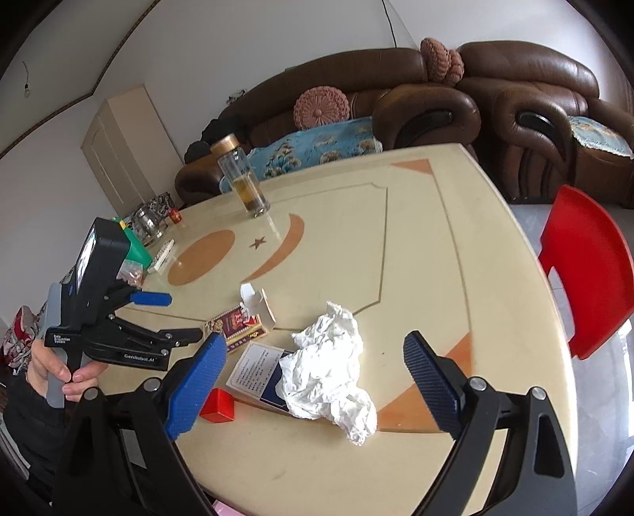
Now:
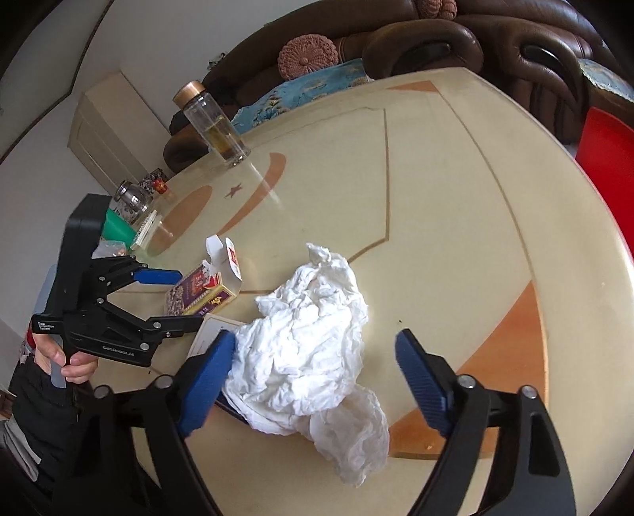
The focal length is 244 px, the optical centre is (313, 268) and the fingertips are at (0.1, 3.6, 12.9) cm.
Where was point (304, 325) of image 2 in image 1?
[325, 352]
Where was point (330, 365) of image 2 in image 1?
[341, 375]
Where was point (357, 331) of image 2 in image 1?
[356, 356]
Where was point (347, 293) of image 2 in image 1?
[351, 334]
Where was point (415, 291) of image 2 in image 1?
[393, 336]
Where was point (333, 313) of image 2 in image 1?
[342, 345]
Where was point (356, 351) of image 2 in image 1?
[355, 368]
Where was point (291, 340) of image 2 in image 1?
[319, 361]
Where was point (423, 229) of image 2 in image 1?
[403, 296]
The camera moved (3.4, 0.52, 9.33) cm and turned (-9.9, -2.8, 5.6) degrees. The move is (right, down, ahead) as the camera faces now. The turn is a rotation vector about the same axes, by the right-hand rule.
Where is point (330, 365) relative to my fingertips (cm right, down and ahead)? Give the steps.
Same point in image 1: (341, 375)
Lens distortion: too large to triangulate
Depth by eye ≈ 11.2 cm
Right of the camera ≈ 0.8 cm
Down from the camera ≈ 4.7 cm
From the fingertips = (right, down, depth) − fingertips = (0.8, 4.7, 11.2) − (0.1, 3.6, 12.9) = (0.7, 1.1, -1.7) cm
Between the fingers? yes
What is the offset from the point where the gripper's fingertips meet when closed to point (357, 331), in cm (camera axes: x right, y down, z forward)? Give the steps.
Same point in image 1: (356, 356)
Lens distortion: too large to triangulate
Depth by eye ≈ 13.1 cm
Right of the camera = (x − centre x) × depth / focal length = (357 − 313) × 13.1 / 244 = 2.4 cm
Down from the camera = (y − centre y) × depth / focal length = (331 − 268) × 13.1 / 244 = 3.4 cm
From the fingertips = (right, down, depth) − fingertips = (2.4, 3.4, 13.1) − (0.1, 3.6, 12.9) = (2.3, -0.2, 0.2) cm
Between the fingers? maybe
